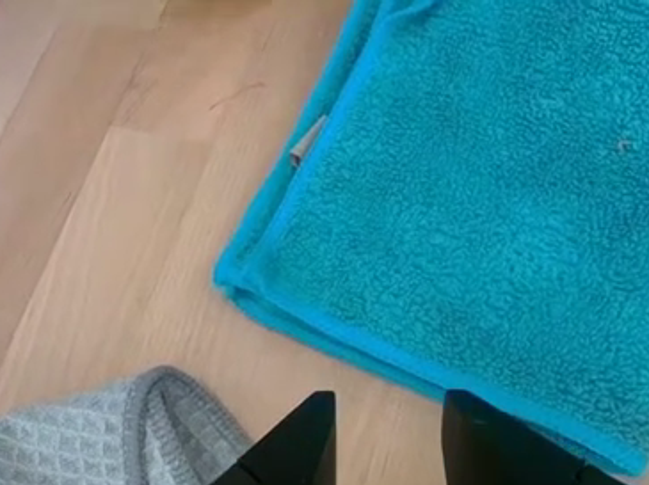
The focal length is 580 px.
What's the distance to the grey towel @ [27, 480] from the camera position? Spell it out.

Seventeen centimetres.

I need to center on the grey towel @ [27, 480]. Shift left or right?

Left.

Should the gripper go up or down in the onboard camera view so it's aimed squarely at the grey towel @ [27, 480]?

Down.

